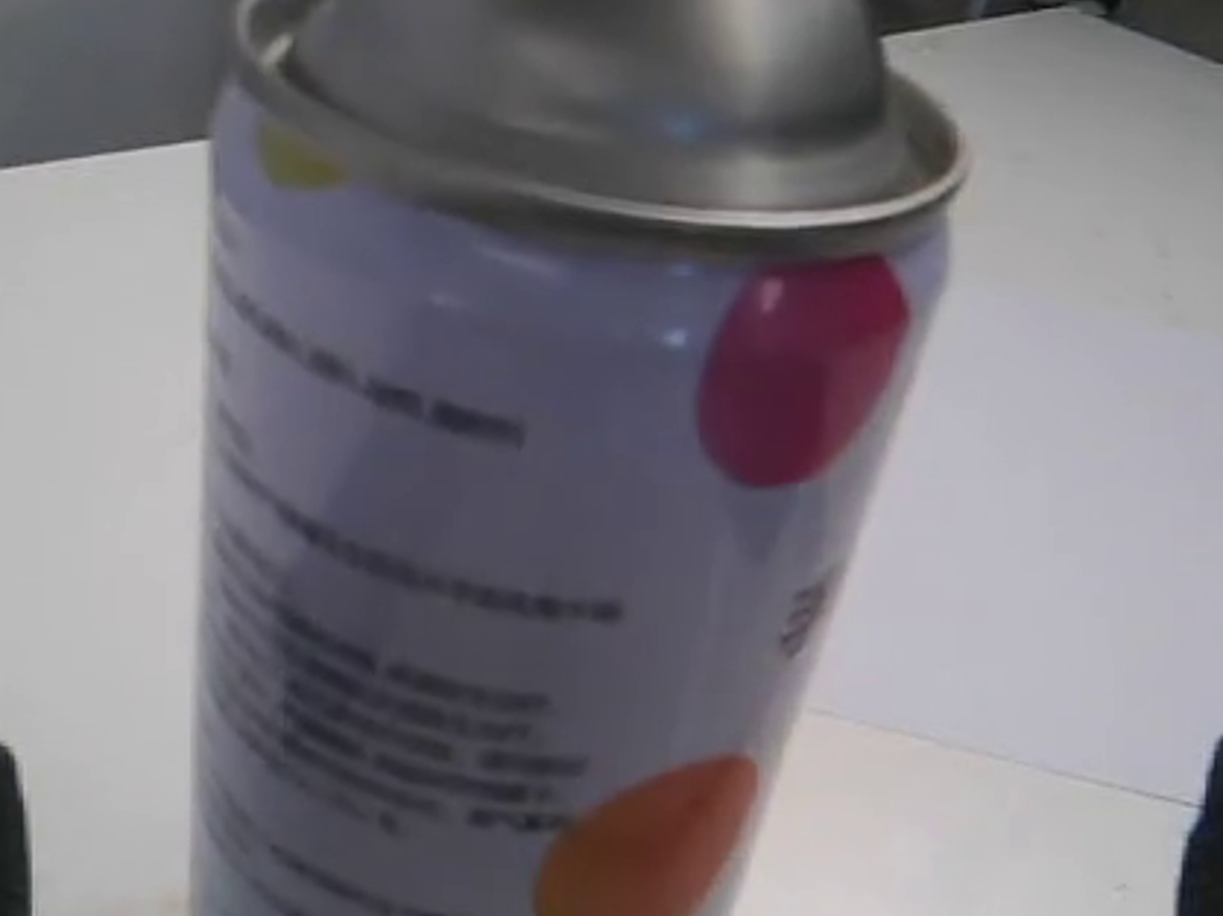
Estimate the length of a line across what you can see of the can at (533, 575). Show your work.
Actual size ≈ 5.4 cm
Endpoints: (204, 566), (839, 585)
Size in the image = √((839 - 204)² + (585 - 566)²) = 635 px
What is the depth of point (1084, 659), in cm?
28.7
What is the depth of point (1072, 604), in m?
0.302
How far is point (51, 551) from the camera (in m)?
0.264
